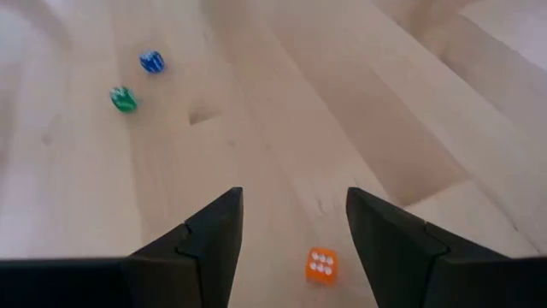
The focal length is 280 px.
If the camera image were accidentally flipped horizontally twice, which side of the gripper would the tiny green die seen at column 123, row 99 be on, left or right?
Left
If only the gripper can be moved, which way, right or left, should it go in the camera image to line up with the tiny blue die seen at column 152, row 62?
Left
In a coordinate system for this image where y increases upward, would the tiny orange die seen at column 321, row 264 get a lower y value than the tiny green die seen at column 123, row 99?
Yes
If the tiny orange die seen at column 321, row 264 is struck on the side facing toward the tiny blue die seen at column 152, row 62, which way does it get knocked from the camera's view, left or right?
Right
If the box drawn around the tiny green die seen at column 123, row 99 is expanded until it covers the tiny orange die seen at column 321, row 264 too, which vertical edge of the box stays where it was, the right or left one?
Left
